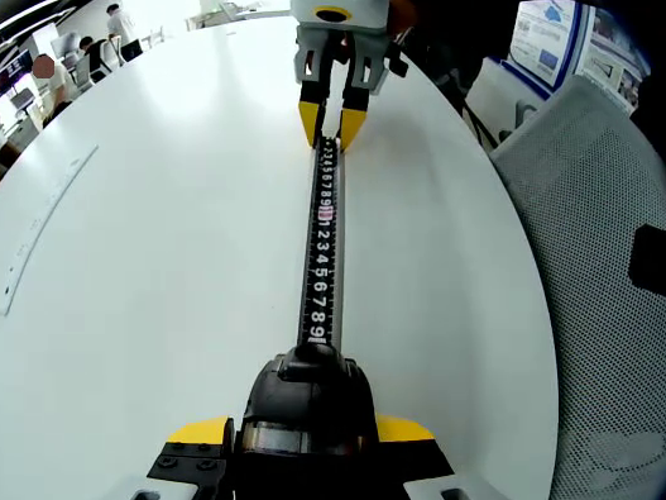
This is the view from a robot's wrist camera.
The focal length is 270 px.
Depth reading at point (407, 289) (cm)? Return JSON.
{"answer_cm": 18.3}

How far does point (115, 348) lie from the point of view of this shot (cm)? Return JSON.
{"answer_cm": 13.8}

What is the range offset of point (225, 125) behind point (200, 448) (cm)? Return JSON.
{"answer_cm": 22.9}

